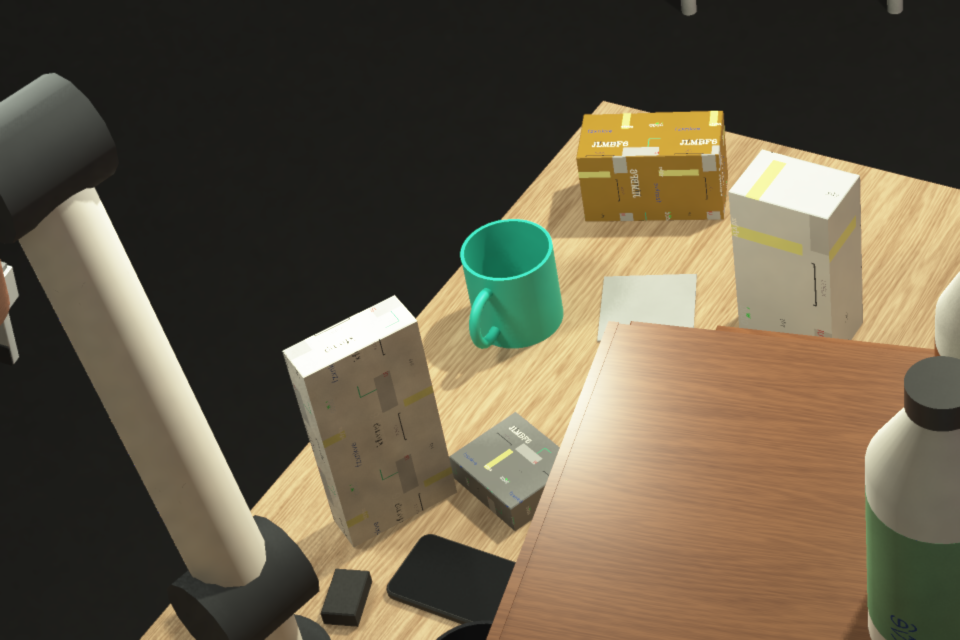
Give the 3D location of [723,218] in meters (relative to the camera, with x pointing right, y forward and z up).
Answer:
(0.233, 1.854, 0.097)

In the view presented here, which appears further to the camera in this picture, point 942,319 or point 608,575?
point 608,575

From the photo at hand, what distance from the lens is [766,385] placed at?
1.008 m

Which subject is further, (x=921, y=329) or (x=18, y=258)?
(x=18, y=258)

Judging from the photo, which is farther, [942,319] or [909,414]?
[942,319]

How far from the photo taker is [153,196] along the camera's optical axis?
3473mm

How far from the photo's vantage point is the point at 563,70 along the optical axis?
11.705 feet

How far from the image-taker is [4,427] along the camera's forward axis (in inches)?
121.51

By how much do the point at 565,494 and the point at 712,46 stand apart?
2674mm

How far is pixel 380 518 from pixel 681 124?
0.501 metres

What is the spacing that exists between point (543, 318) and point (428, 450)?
21.4cm

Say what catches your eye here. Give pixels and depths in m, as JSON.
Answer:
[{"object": "mug", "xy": [516, 298], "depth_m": 1.726}]

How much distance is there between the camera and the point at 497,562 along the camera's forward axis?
1575mm

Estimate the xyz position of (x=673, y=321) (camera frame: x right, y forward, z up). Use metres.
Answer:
(0.176, 1.760, -0.001)

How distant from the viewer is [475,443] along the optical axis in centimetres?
164.7

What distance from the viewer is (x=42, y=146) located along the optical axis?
120.0 cm

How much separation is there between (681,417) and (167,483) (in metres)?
0.477

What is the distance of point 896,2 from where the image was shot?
3525 mm
